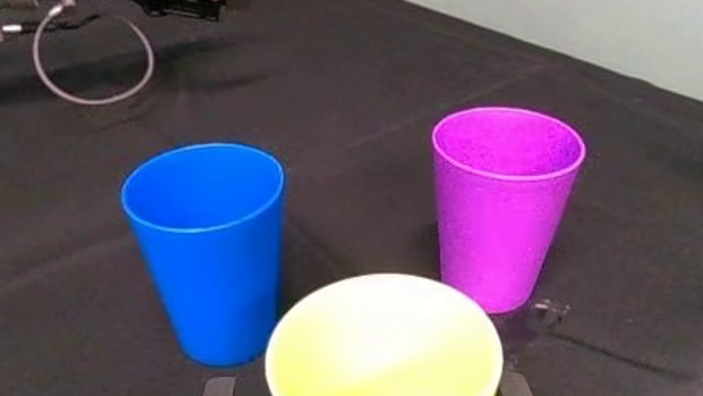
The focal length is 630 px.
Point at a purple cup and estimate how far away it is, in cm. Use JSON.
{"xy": [507, 162], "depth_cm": 30.6}
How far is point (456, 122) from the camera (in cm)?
29.1
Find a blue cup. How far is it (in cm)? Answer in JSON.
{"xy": [205, 203], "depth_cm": 28.3}
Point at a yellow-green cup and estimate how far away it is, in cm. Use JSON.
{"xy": [385, 361], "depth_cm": 18.8}
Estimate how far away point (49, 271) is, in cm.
32.9
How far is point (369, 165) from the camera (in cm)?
41.1
